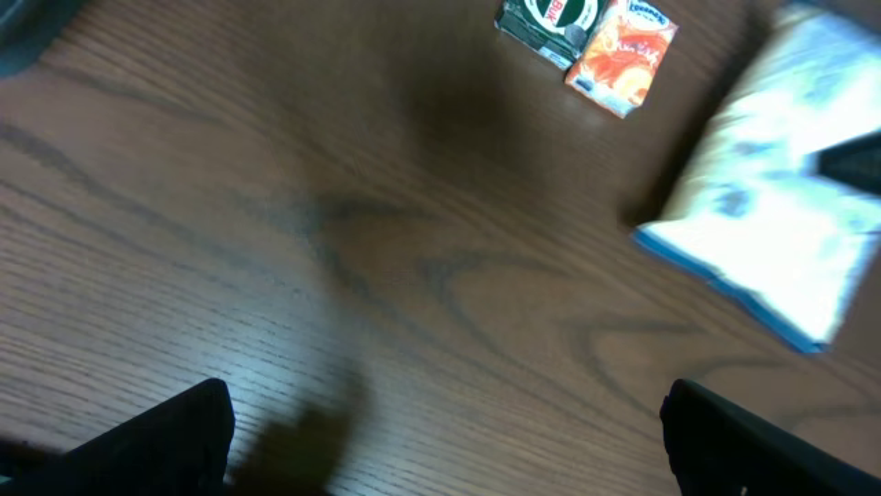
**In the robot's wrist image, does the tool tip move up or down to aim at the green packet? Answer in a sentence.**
The answer is up.

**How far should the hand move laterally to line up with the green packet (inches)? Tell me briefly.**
2.8 in right, roughly.

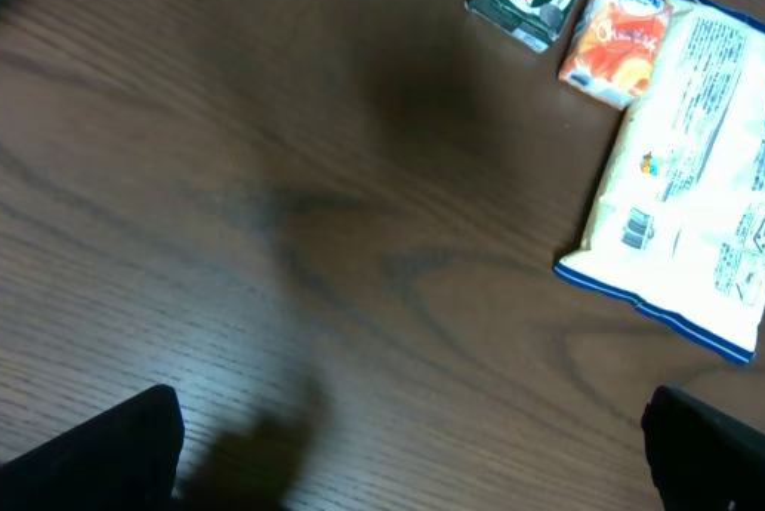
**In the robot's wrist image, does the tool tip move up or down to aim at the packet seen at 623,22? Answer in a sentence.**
The answer is up.

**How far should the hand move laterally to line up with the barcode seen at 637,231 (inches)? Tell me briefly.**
5.6 in right, roughly.

